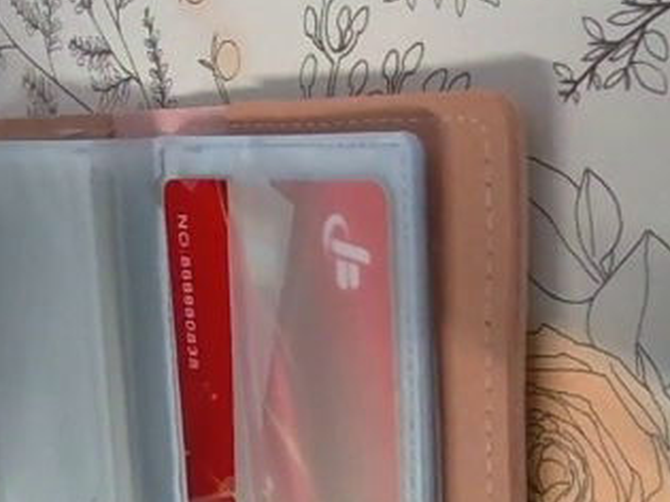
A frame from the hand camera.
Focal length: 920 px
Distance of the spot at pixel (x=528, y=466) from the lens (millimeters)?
Looks like 123 mm.
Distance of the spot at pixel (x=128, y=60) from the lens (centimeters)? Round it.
The spot at pixel (x=128, y=60) sits about 18 cm away.
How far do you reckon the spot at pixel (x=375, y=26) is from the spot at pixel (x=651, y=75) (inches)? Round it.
I'd say 2 in.
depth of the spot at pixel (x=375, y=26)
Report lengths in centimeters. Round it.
Maybe 13 cm.
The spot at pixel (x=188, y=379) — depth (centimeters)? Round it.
Roughly 15 cm from the viewpoint.
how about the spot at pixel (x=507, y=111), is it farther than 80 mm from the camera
Yes.
